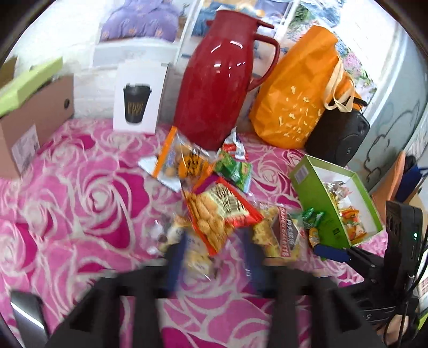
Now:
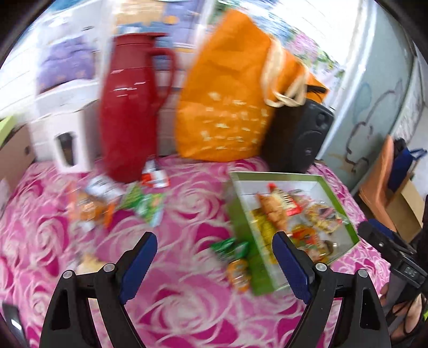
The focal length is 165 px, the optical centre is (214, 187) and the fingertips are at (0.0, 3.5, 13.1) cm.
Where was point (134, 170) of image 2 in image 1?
[212, 139]
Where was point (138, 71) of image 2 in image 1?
[241, 49]
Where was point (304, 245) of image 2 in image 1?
[351, 222]
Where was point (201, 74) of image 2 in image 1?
[292, 69]
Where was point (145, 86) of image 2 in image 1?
[244, 64]
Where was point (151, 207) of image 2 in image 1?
[241, 173]
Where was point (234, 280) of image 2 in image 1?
[312, 243]
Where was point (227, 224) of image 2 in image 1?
[297, 199]
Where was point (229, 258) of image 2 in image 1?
[309, 225]
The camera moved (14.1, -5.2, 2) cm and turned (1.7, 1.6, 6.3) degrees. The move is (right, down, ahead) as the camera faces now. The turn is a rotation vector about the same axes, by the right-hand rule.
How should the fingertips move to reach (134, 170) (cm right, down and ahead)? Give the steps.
In image 1: (212, 139)
Lens distortion: too large to triangulate
Depth by eye ≈ 30.2 cm
Right of the camera ≈ -16.1 cm
Down from the camera ≈ -3.5 cm
Offset = (right, down, depth) - fingertips = (-16.1, -3.5, 30.2) - (0.0, 3.5, 13.1) = (-16.1, -7.0, 17.1) cm
Is that point where the fingertips would close? no
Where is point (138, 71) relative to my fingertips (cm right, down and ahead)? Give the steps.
In image 1: (241, 49)
Lens distortion: too large to triangulate
Depth by eye ≈ 19.9 cm
Right of the camera ≈ -12.5 cm
Down from the camera ≈ -19.0 cm
Offset = (right, down, depth) - fingertips = (-12.5, -19.0, 19.9) - (0.0, 3.5, 13.1) = (-12.5, -22.5, 6.8) cm
Is that point where the fingertips would close? no
